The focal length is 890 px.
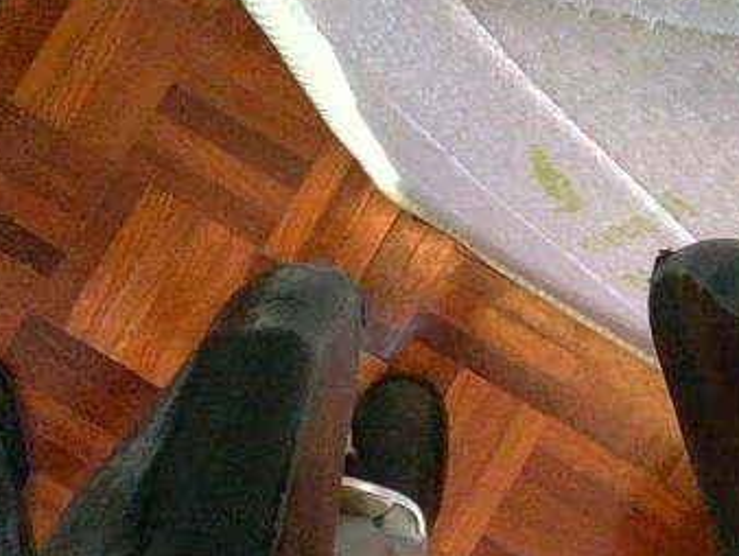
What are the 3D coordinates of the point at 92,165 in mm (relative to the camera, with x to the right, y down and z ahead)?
(-209, -87, 708)

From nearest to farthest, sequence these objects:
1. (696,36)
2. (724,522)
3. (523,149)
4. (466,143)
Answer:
(724,522)
(696,36)
(523,149)
(466,143)

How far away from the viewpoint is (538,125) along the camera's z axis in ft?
0.73

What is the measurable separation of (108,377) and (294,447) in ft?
2.18

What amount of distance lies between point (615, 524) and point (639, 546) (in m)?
0.02

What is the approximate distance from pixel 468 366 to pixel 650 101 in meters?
0.51

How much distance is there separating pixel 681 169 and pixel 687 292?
0.328 ft

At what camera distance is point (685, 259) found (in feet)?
0.32

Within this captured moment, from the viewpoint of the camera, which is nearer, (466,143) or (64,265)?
(466,143)

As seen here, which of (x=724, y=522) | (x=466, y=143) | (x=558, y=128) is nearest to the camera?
(x=724, y=522)

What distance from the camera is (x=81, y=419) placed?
70.7cm

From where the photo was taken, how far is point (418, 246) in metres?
0.67

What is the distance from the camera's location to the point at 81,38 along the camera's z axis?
0.71 metres

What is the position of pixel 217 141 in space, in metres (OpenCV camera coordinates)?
(-0.114, -0.105, 0.696)

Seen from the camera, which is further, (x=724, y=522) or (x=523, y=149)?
(x=523, y=149)

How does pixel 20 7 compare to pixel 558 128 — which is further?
pixel 20 7

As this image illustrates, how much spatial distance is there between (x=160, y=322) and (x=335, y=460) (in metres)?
0.62

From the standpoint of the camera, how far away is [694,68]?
136 millimetres

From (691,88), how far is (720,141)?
0.02m

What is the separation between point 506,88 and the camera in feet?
0.69

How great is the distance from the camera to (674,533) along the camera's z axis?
25.21 inches

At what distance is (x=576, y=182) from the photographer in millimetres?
247

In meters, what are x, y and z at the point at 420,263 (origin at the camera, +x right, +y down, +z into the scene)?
(0.040, -0.011, 0.666)
